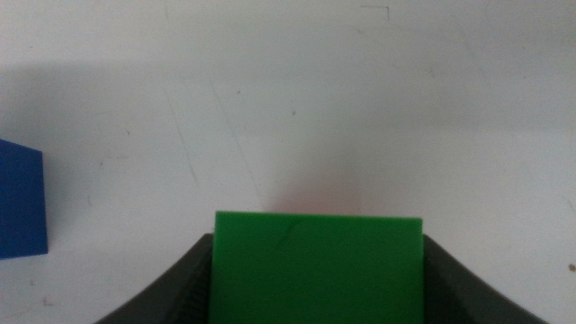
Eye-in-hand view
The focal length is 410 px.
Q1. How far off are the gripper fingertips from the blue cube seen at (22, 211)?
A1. 5.2 in.

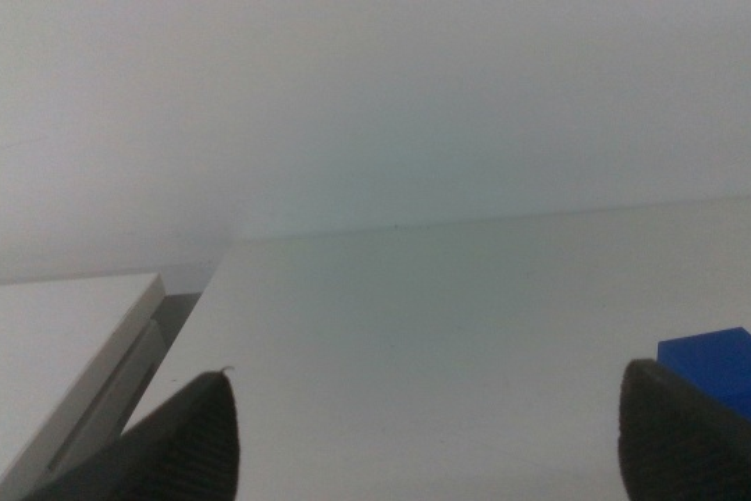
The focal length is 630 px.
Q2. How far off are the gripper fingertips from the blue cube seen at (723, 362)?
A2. 10.6 in.

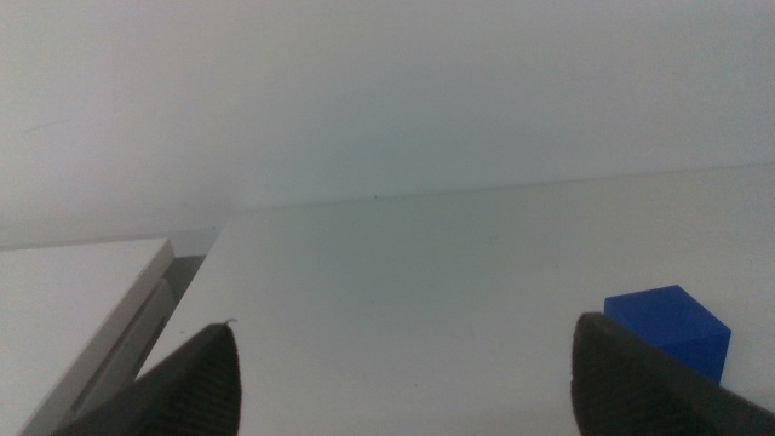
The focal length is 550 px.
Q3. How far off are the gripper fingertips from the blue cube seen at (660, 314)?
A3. 10.6 in.

